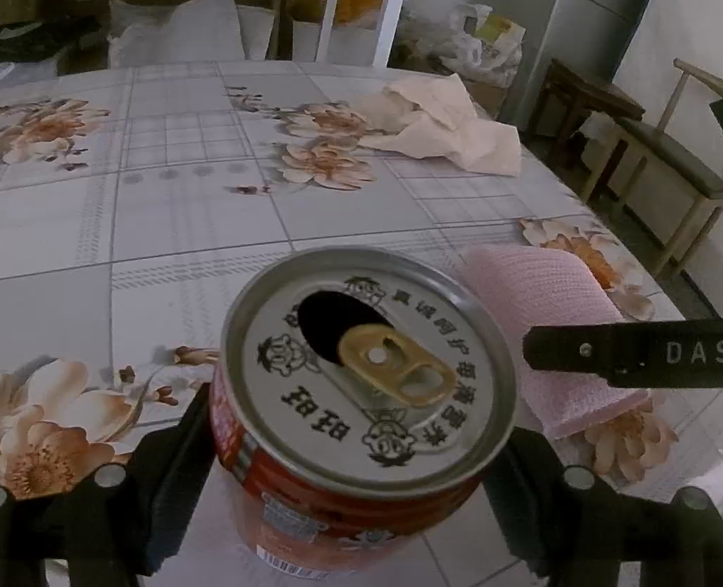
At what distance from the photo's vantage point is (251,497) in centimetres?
8.0

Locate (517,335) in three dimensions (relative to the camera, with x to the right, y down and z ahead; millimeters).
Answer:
(74, 20, 195)

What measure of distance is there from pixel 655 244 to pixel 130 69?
1.76 m

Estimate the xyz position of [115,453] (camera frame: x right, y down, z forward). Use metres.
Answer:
(-0.091, 0.061, 0.135)

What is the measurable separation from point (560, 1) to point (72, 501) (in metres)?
1.95

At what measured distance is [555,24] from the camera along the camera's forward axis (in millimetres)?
1389

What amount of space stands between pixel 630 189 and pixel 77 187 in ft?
5.76

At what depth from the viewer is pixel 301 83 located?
435 millimetres

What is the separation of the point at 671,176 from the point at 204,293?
129.2cm

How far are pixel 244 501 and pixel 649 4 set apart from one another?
214.6cm

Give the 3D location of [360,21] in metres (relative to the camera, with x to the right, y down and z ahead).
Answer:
(0.009, -1.032, 1.406)

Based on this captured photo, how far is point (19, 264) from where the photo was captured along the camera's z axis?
0.597 feet

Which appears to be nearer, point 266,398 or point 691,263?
point 266,398

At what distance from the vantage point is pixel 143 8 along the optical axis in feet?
3.07

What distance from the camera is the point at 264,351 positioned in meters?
0.08

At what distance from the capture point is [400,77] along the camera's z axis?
51.8 cm

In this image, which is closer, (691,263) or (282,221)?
(282,221)

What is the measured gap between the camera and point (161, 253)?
0.21m

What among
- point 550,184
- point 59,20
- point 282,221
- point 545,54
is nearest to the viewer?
point 282,221

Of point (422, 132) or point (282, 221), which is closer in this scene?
point (282, 221)

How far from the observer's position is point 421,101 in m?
0.32

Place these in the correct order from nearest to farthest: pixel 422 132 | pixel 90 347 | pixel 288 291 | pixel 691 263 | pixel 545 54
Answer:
pixel 288 291
pixel 90 347
pixel 422 132
pixel 691 263
pixel 545 54

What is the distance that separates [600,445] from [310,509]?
17.4 cm
